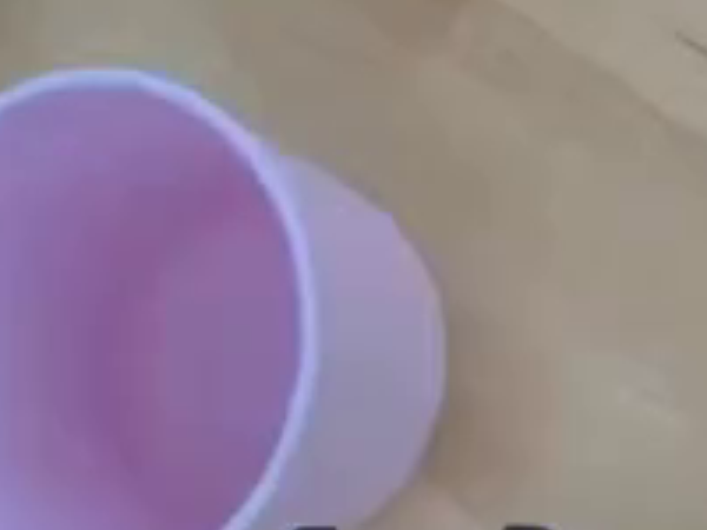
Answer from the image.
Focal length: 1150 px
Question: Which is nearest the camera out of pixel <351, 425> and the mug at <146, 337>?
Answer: pixel <351, 425>

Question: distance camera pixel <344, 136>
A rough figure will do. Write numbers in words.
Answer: twenty-seven centimetres

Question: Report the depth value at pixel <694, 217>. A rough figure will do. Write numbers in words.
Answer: twenty-four centimetres

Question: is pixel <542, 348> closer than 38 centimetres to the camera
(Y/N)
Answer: Y

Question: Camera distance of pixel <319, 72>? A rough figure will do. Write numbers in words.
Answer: twenty-seven centimetres

